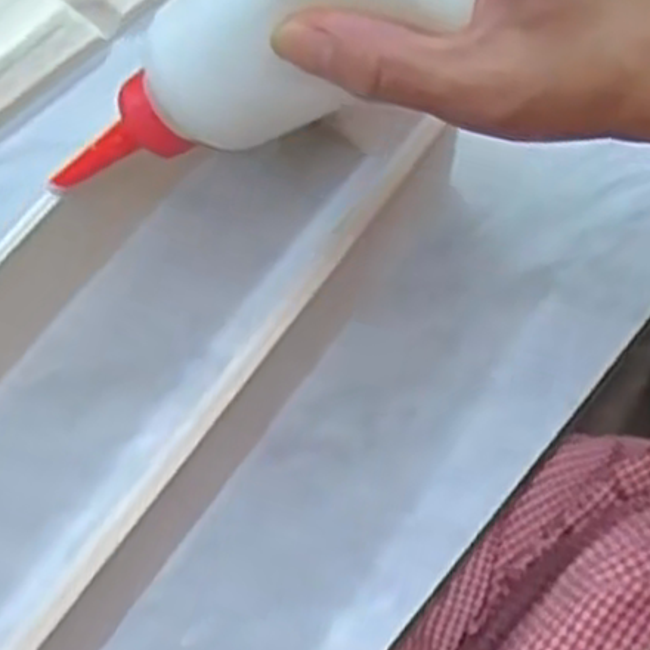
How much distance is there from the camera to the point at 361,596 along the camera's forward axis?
0.373 m

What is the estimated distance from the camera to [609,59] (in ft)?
0.980

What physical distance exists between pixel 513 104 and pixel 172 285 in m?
0.170

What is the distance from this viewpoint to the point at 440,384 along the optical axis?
1.331 feet

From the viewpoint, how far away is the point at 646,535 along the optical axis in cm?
40.2

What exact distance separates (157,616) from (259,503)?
50 millimetres

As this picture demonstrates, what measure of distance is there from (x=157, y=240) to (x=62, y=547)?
0.117 m

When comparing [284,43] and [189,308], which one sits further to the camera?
[189,308]

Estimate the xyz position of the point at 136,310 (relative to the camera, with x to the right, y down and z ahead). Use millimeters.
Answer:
(-71, -6, 414)

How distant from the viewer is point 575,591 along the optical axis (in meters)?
0.394

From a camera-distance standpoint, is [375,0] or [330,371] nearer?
[375,0]

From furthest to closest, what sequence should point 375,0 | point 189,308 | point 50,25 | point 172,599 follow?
1. point 50,25
2. point 189,308
3. point 172,599
4. point 375,0

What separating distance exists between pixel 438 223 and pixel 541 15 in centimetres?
14.4

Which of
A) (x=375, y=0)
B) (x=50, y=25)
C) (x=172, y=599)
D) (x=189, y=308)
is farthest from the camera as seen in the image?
(x=50, y=25)

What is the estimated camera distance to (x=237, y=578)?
14.85 inches

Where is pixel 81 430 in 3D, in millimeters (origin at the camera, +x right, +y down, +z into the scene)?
(-88, 38, 401)

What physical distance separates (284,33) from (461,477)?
0.178 meters

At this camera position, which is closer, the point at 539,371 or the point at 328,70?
the point at 328,70

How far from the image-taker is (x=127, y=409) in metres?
0.403

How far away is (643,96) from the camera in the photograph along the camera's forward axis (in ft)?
1.007

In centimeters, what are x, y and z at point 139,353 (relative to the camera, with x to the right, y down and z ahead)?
(-6.9, 1.0, 41.0)

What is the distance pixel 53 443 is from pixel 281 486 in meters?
0.084

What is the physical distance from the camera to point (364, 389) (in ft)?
1.321
